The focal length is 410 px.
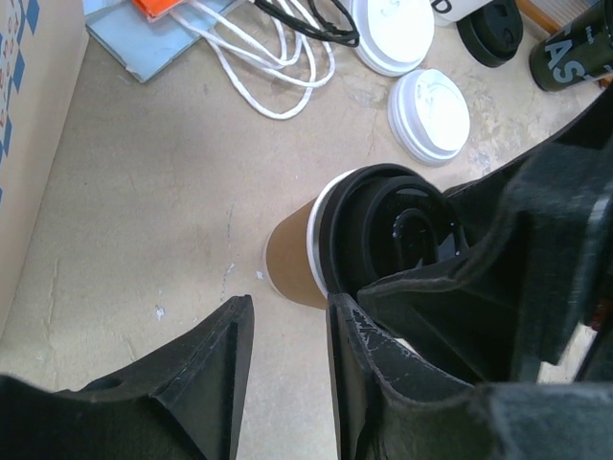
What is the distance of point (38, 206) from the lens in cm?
22.6

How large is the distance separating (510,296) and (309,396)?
8.92 inches

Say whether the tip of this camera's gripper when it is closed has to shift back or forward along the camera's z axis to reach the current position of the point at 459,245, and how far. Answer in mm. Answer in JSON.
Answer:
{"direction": "forward", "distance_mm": 66}

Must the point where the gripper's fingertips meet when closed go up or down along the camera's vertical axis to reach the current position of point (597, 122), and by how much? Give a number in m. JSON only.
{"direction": "up", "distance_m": 0.065}

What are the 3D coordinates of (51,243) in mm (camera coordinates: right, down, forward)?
(-145, 8, 234)

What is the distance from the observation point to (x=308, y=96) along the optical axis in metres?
0.332

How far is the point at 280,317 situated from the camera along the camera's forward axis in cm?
29.5

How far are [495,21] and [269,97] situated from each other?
0.952 feet

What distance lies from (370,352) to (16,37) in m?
0.147

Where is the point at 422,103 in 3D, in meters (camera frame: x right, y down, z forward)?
(0.104, -0.113, 0.366)

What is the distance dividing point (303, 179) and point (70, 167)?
0.517 feet

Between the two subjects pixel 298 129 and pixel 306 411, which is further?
pixel 298 129

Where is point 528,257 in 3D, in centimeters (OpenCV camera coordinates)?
(5.1, 0.6, 9.3)

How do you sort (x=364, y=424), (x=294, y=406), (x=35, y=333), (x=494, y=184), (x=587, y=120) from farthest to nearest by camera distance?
(x=294, y=406) > (x=35, y=333) > (x=494, y=184) > (x=587, y=120) > (x=364, y=424)

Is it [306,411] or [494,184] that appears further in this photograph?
[306,411]

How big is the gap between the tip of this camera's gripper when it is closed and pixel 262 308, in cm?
14.7

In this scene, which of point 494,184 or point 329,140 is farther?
point 329,140

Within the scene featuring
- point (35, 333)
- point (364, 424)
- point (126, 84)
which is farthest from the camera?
point (126, 84)

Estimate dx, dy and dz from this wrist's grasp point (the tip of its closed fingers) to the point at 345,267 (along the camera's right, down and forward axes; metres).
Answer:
(0.024, -0.009, 0.045)

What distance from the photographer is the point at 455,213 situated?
0.708ft

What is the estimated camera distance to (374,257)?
0.630 feet

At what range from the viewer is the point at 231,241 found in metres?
0.286

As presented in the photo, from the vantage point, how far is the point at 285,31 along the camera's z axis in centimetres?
33.2

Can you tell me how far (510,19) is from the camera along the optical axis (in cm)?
45.4

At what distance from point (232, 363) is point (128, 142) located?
0.201 metres

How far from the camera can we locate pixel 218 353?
0.094m

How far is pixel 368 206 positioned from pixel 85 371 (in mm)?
183
